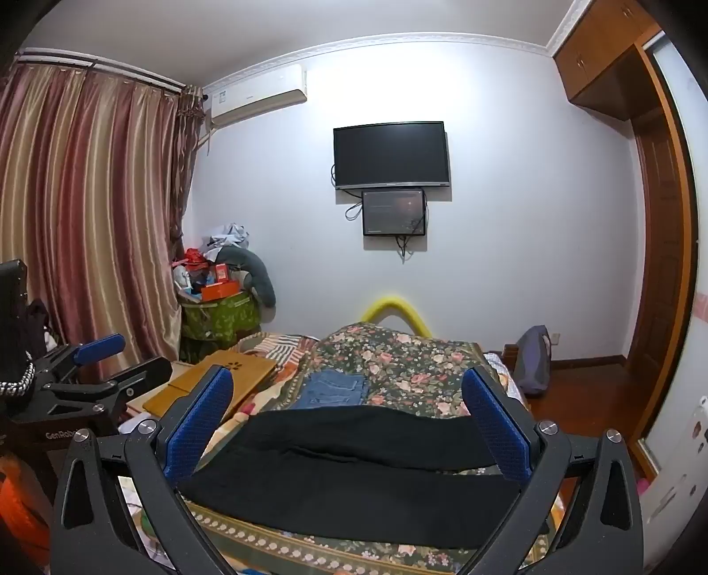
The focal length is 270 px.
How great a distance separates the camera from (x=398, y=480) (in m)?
0.402

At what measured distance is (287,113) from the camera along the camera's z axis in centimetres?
168.3

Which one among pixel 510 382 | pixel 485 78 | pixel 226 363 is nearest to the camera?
pixel 510 382

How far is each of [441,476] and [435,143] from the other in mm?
1686

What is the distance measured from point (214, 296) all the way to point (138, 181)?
1.037 m

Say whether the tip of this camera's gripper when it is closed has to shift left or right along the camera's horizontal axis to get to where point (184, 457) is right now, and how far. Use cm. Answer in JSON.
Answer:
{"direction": "left", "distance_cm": 5.3}

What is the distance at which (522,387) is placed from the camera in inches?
53.32

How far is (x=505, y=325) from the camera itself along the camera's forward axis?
164.8 cm

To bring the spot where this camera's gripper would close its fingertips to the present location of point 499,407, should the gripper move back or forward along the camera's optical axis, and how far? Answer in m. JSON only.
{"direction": "back", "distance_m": 0.046}

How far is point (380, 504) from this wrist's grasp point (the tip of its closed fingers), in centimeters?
37.4

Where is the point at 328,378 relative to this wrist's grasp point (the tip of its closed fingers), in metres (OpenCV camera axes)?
(-0.058, 0.238, 0.734)

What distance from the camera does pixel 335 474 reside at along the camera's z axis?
0.409 meters

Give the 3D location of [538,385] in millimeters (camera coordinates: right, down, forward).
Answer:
(1181, 556, 1300)

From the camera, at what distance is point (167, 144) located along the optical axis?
1603 mm

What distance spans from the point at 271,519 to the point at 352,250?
1648 millimetres

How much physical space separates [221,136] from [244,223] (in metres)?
0.839

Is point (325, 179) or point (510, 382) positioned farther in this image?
point (325, 179)

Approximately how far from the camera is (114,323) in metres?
1.203

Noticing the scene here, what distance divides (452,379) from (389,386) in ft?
0.663

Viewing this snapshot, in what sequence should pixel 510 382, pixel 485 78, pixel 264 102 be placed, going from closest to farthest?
1. pixel 510 382
2. pixel 485 78
3. pixel 264 102

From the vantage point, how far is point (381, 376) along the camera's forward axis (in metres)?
0.880

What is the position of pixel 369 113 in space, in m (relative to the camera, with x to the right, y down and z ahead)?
(0.159, -1.216, 1.545)

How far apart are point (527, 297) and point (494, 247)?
0.421m

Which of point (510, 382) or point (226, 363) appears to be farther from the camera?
point (226, 363)

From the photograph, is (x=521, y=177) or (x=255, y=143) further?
(x=255, y=143)

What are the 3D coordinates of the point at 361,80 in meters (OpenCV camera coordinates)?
(0.110, -1.502, 1.487)

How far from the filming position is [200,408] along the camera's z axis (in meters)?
0.082
